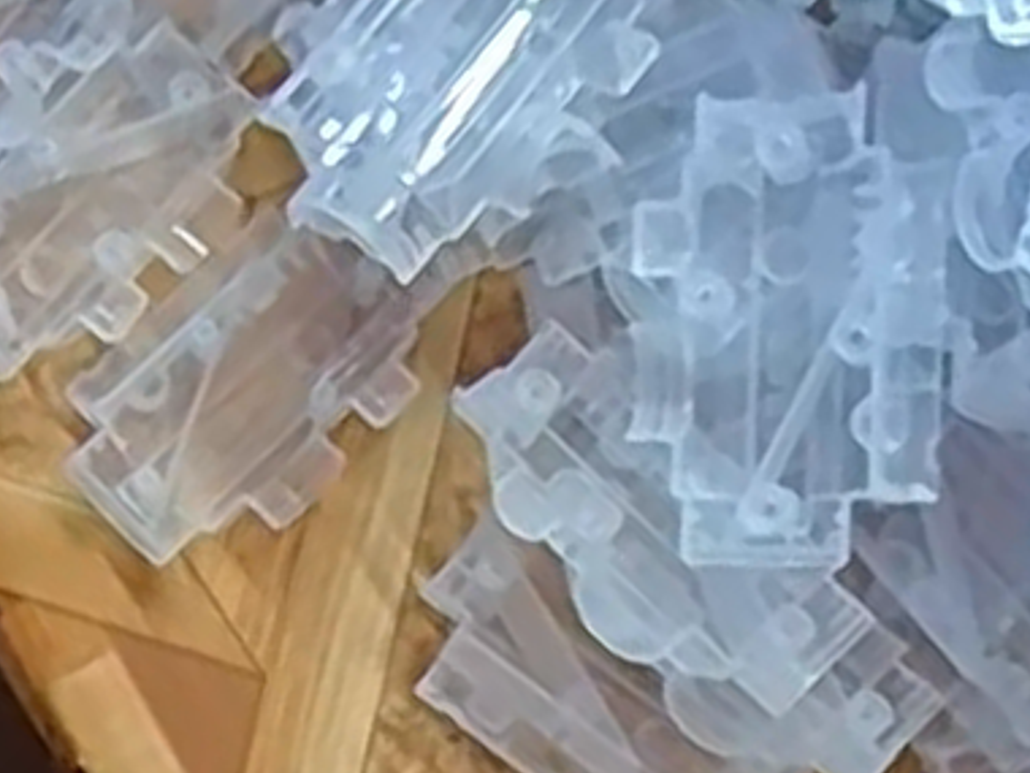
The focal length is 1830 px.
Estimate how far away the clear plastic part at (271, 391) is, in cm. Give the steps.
Edge pixels: (110, 527), (375, 264)
True span ≈ 6.6 cm
Span in the image = √((375 − 110)² + (527 − 264)²) = 373 px
Distance from the camera = focal length × true span ÷ span in the image = 1830 × 6.6 ÷ 373 = 32.4 cm
